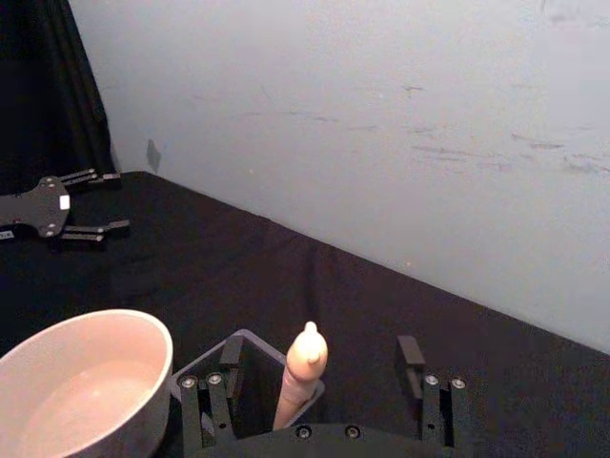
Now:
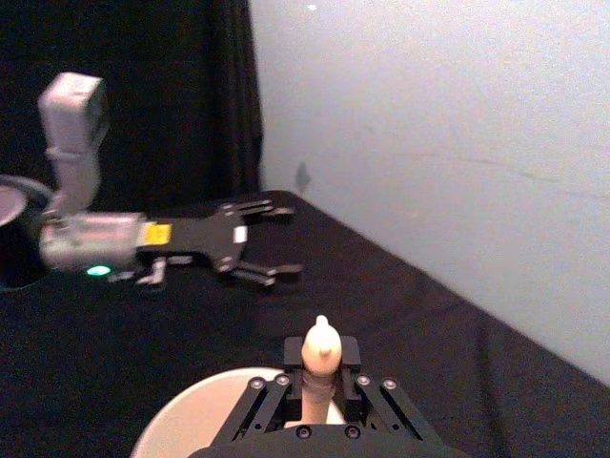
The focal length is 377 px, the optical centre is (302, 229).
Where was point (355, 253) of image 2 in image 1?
[208, 214]
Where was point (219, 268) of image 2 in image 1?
[44, 235]
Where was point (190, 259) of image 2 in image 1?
[10, 233]
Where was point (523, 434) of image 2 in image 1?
[333, 317]
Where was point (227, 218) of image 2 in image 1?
[49, 190]
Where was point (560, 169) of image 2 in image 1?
[339, 110]
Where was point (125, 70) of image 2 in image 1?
out of view
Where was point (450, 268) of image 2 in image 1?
[286, 211]
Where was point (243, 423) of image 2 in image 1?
on the gripper
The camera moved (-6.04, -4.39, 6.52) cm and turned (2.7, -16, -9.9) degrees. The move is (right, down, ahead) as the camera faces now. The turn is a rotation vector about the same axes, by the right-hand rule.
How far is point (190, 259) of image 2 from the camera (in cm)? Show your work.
Same point in image 1: (10, 233)
Lens distortion: small
Corrected for the turn = (10, 233) rotated by (-2.7, 16, 9.9) degrees = (153, 214)
Disparity in y = 214 - 259 = -45 px
Pixels from centre = 214 - 229 = -15 px
Depth = (focal length * move down - pixels from centre * move ahead) / disparity = (377 * (-4.39) - (-15) * 6.52) / (-45) = (-1655.03 - (-97.8)) / (-45) = -1557.23 / (-45) = 34.6 cm
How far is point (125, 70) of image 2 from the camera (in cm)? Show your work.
Same point in image 1: out of view, so can't triangulate
Depth ≈ 82.0 cm
